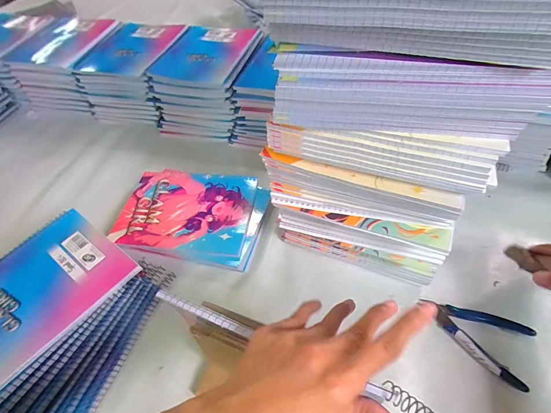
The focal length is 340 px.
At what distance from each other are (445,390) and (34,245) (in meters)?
0.502

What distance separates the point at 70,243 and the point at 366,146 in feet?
1.204

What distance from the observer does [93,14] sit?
1.127 meters

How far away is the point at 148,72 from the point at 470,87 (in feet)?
1.800

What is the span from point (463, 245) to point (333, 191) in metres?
0.241

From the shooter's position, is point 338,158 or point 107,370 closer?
point 338,158

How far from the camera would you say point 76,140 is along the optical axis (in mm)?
704

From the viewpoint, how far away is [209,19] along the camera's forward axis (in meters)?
1.066

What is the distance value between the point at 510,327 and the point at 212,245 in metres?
0.380

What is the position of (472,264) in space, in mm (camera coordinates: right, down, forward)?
(265, 78, 450)

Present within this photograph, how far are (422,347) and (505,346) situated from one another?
9.5cm

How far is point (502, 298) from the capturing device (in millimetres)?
417

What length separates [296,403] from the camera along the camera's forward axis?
0.194m

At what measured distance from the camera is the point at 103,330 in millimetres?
393

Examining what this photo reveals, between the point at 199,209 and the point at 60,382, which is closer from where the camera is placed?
the point at 60,382

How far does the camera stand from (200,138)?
0.681 m

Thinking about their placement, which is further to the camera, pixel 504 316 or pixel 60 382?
pixel 504 316

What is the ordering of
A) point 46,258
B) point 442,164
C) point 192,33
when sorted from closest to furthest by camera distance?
point 442,164 → point 46,258 → point 192,33

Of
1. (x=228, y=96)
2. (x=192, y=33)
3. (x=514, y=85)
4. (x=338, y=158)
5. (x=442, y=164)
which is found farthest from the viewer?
(x=192, y=33)

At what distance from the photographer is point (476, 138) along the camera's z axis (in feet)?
0.871

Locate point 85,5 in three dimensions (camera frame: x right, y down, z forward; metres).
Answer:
(-0.669, -0.708, 1.179)

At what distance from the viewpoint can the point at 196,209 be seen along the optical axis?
1.679 feet

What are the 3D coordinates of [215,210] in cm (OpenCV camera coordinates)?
(-9.1, 0.7, 50.5)
